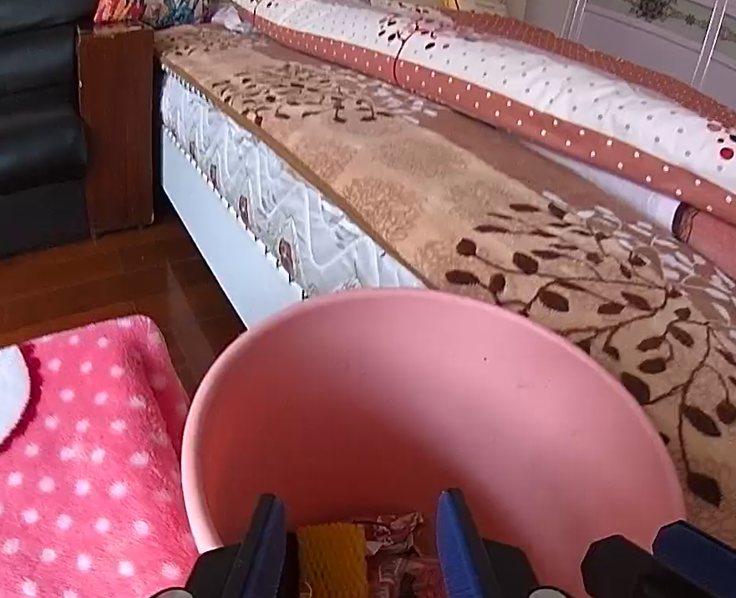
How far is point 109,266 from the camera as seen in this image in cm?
112.9

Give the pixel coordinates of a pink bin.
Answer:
(425,407)

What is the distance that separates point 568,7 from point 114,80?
8.013 ft

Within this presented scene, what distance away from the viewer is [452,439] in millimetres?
325

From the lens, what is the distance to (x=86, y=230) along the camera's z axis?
1.175 metres

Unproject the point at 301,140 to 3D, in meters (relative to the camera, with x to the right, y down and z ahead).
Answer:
(-0.078, -0.190, 0.590)

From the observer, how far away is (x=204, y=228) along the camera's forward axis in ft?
3.290

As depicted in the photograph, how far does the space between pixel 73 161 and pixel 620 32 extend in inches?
104.67

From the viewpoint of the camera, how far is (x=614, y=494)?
23.5 cm

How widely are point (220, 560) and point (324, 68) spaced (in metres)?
0.932

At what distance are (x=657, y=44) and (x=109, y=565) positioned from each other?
9.619 ft

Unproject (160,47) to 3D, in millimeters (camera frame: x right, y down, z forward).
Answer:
(-515, -661, 1128)

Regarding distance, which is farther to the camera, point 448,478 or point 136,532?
point 448,478

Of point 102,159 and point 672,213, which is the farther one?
point 102,159

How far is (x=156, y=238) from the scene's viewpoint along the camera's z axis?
124.6cm

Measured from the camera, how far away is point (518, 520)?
311mm

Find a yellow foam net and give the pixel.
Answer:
[331, 575]

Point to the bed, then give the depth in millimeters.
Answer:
[525,198], 483 millimeters

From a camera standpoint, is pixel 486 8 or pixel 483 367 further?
pixel 486 8

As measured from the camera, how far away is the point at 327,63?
0.937m
